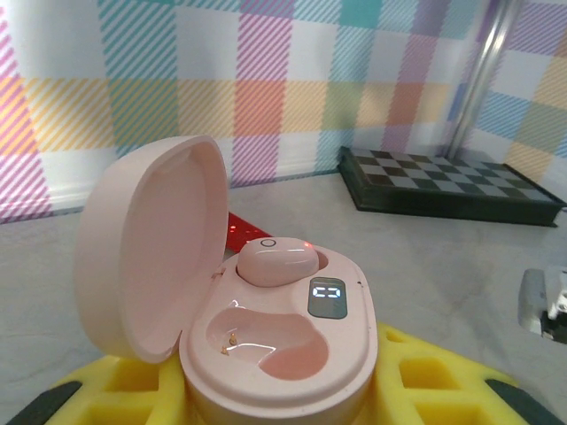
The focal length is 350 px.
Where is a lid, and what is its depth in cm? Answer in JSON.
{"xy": [152, 236], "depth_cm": 7.6}
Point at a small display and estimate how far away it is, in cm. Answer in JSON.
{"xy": [328, 291], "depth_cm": 8.0}
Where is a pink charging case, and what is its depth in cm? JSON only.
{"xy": [282, 354], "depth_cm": 6.6}
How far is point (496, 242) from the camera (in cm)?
52.4
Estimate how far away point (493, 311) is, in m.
0.390
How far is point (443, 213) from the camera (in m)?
0.567
